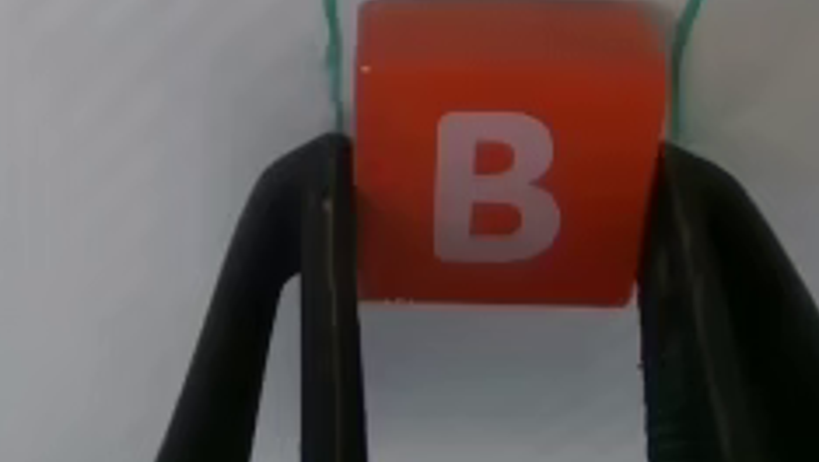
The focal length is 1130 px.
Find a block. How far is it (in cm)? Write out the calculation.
Location: (509, 82)
Edges: (353, 146), (654, 153)
Size in the image = √((654 − 353)² + (153 − 146)²) = 301 px
Actual size ≈ 3.1 cm
Distance from the camera = focal length × actual size / size in the image = 1130 × 3.1 / 301 = 11.6 cm
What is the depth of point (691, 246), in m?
0.104
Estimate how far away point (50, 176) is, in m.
0.137
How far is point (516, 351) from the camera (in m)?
0.148
